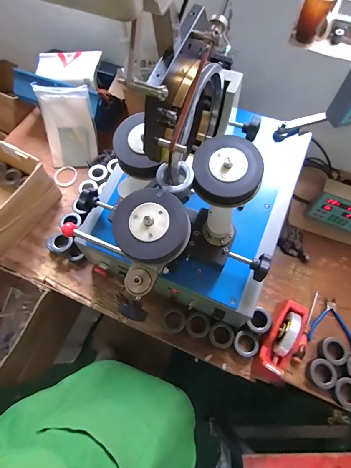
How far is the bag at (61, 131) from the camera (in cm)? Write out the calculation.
Edges: (60, 87), (75, 168)
Actual span ≈ 30.6 cm
Apparent span = sqrt((75 - 60)^2 + (168 - 87)^2) = 82 px
Focal length ≈ 270 px
Depth = focal length * actual span / apparent span = 270 * 30.6 / 82 = 100.8 cm
